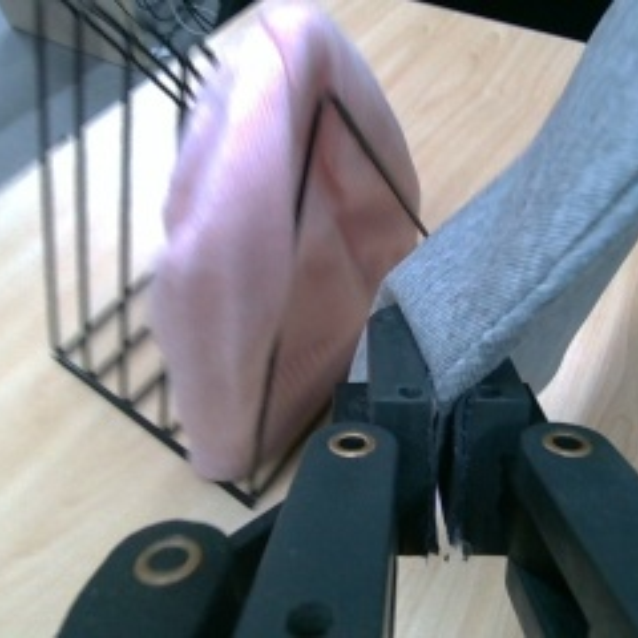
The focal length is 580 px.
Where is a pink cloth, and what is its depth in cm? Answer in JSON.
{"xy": [267, 251], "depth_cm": 18.3}
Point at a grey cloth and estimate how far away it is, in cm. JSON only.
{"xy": [583, 227], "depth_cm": 8.3}
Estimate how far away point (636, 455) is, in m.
0.294
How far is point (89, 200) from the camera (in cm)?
42.7
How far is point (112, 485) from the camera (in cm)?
29.9
